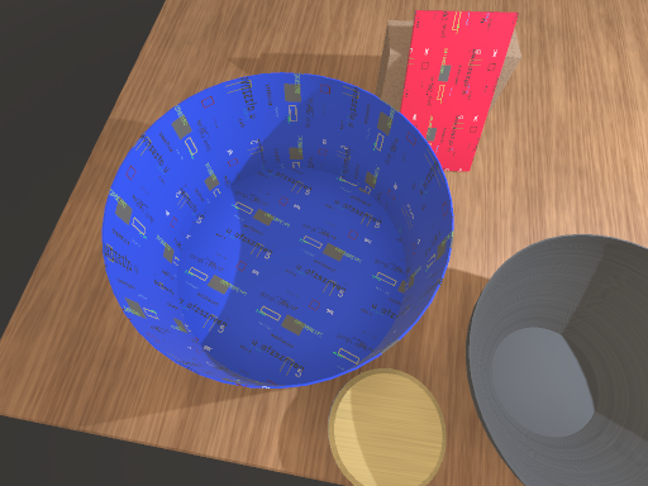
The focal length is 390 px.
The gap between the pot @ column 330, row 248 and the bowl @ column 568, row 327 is 3.1 cm.
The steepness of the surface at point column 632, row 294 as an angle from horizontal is 63 degrees.
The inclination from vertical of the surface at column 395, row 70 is 0 degrees.
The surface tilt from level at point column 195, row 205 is 87 degrees.
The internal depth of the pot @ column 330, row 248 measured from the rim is 11.7 cm.
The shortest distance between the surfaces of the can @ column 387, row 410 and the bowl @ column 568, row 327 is 2.8 cm.
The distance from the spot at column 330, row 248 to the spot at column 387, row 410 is 14.6 cm.
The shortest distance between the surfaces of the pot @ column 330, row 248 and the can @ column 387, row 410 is 0.6 cm.
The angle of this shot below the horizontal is 68 degrees.
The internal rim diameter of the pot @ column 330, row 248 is 21.7 cm.
